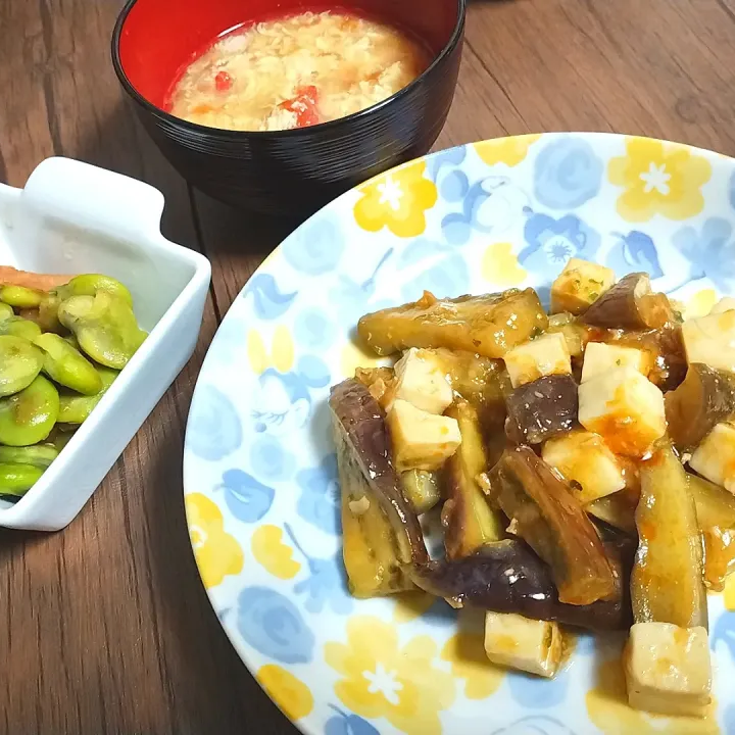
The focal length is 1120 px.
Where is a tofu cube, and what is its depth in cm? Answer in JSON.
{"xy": [668, 669], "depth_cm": 28.8}
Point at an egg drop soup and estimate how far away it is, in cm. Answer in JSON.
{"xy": [297, 72], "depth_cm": 42.7}
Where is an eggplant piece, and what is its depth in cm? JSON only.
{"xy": [527, 586], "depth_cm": 30.3}
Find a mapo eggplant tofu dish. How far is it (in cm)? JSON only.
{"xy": [575, 468], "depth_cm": 31.5}
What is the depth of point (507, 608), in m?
0.30
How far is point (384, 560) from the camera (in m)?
0.32
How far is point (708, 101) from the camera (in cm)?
44.1
